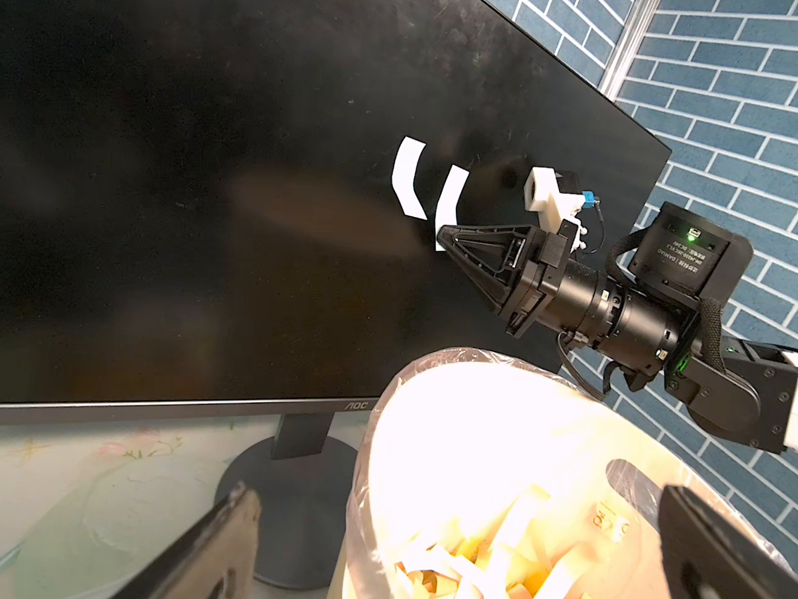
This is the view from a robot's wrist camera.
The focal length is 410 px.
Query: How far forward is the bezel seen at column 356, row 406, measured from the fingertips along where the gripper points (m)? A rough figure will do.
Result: 0.25 m forward.
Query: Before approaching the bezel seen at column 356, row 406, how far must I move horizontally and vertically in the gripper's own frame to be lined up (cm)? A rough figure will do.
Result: The gripper should go 10 cm to the left and 23 cm down.
